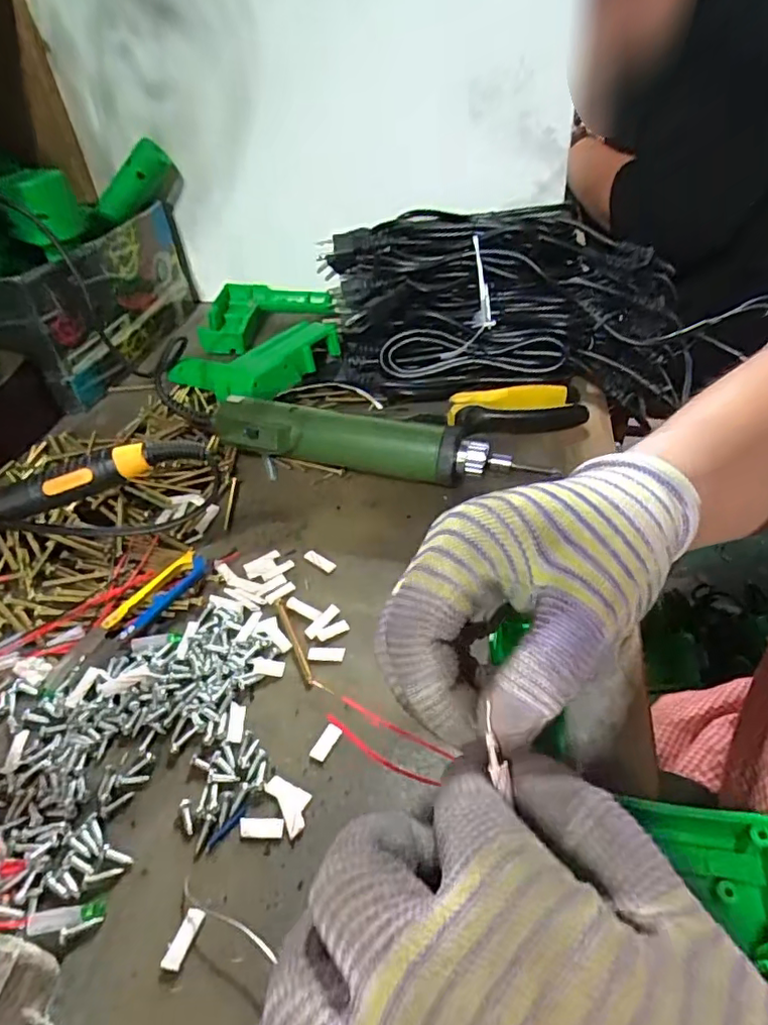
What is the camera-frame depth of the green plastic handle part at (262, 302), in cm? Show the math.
Edges: (207, 312), (333, 312)
True span across the line of sight ≈ 13.9 cm
Apparent span = 333 - 207 = 126 px
Focal length ≈ 580 px
Depth = focal length × true span / apparent span = 580 × 13.9 / 126 = 64.0 cm
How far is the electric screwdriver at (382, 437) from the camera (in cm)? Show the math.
Edges: (213, 424), (549, 470)
True span across the line of sight ≈ 24.5 cm
Apparent span = √((549 - 213)² + (470 - 424)²) = 339 px
Depth = focal length × true span / apparent span = 580 × 24.5 / 339 = 41.9 cm
